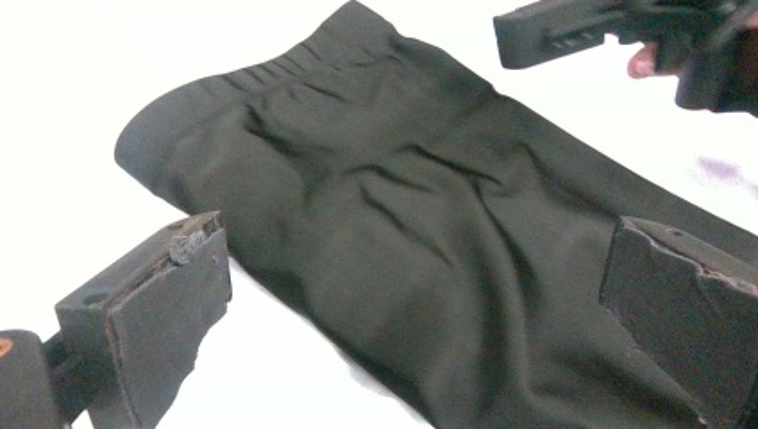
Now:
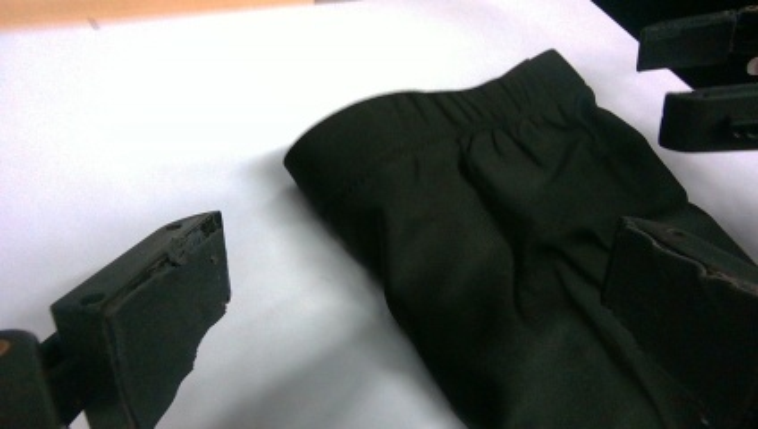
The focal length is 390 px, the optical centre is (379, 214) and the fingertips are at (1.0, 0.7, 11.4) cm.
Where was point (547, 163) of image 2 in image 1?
[355, 97]
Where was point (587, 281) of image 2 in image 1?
[397, 184]
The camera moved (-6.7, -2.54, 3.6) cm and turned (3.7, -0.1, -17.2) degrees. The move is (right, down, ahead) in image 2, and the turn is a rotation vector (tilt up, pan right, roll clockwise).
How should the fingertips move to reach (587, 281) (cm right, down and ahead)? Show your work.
In image 1: (397, 184)
Lens distortion: small
Without the rotation = (397, 184) rotated by (-3.7, 0.1, 17.2) degrees = (402, 216)
Parallax in x = 402 - 587 = -185 px
Pixels from centre = 402 - 379 = 23 px
Depth = (focal length * move right - pixels from centre * move ahead) / parallax = (390 * (-6.7) - 23 * 3.6) / (-185) = (-2613 - 82.8) / (-185) = -2695.8 / (-185) = 14.6 cm
Right of the camera = (x - centre x) * depth / focal length = (587 - 379) * 14.6 / 390 = 7.8 cm
Down from the camera = (y - centre y) * depth / focal length = (281 - 214) * 14.6 / 390 = 2.5 cm
Offset = (right, down, depth) - fingertips = (7.8, 2.5, 14.6) - (1.0, 0.7, 11.4) = (6.8, 1.8, 3.2) cm
If I closed now, would that point be between the fingertips? no
